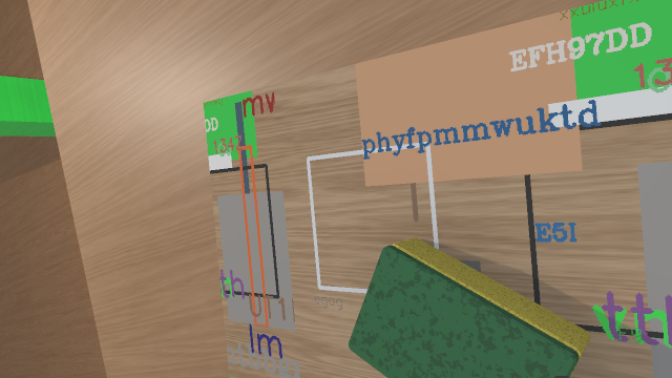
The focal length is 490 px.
Query: how far is the sponge at pixel (457, 322) from pixel (180, 229) in real life
(A) 18 inches
(B) 5 inches
(C) 34 inches
(D) 9 inches
Result: (D) 9 inches
Query: is the sponge at pixel (457, 322) closer than 3.3 inches to the camera
(A) Yes
(B) No
Result: (B) No
Query: how about pixel (65, 152), is it farther than 50 inches from the camera
(A) Yes
(B) No
Result: (B) No
Query: How far into the scene is pixel (405, 152), counting from the camera?
(A) 3 inches
(B) 5 inches
(C) 10 inches
Result: (C) 10 inches
Query: Could you estimate how far pixel (251, 36) is from the camera?
(A) 19 inches
(B) 13 inches
Result: (B) 13 inches
Query: How far from pixel (593, 160) is pixel (405, 152)?
(A) 2 inches
(B) 3 inches
(C) 1 inch
(D) 5 inches
Result: (B) 3 inches
